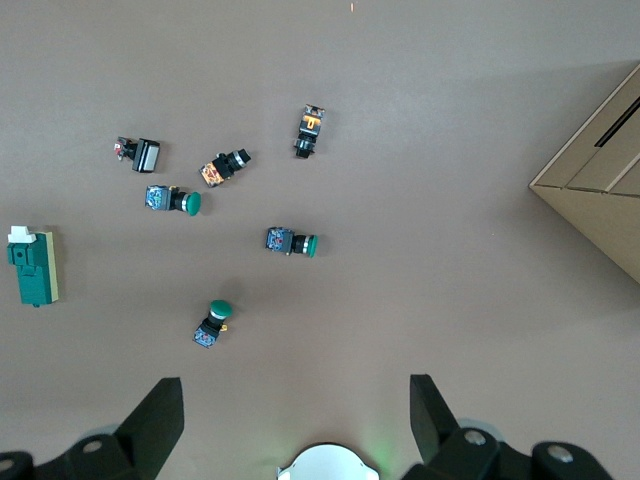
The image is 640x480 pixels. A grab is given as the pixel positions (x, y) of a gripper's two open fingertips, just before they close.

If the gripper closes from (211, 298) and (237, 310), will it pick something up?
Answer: Yes

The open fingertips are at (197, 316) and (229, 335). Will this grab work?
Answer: Yes

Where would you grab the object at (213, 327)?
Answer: [[201, 312], [231, 329]]

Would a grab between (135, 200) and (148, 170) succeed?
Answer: No

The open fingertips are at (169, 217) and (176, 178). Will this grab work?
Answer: Yes

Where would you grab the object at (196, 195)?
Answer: [[175, 214], [178, 181]]

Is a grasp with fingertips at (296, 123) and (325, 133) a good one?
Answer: Yes

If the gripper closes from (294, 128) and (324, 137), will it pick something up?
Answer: Yes

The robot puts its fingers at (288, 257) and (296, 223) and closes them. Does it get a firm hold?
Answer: Yes

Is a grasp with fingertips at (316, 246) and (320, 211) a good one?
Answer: No

